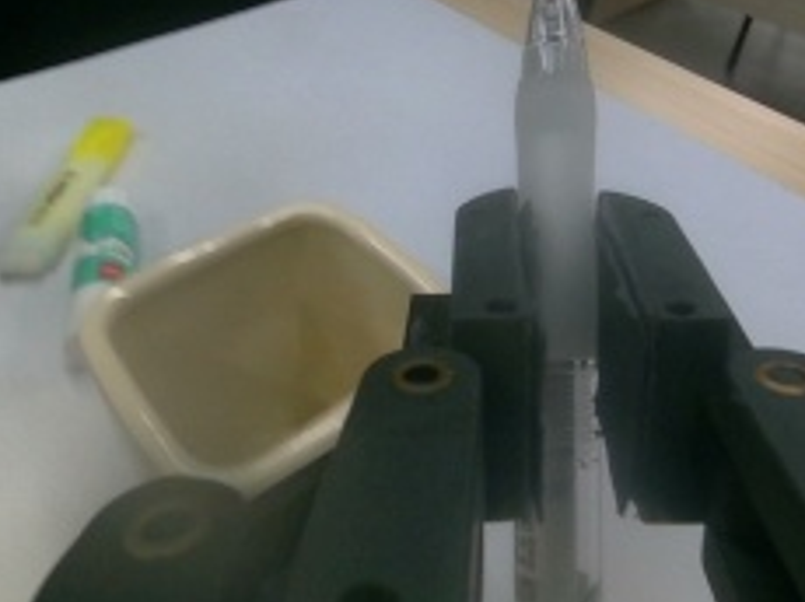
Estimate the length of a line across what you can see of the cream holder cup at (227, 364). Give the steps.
Real span ≈ 7.9 cm
Edge pixels: (128, 427), (404, 254)
Span in pixels = √((404 - 128)² + (427 - 254)²) = 326 px
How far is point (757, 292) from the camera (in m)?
0.354
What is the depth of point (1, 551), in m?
0.254
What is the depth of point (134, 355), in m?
0.206
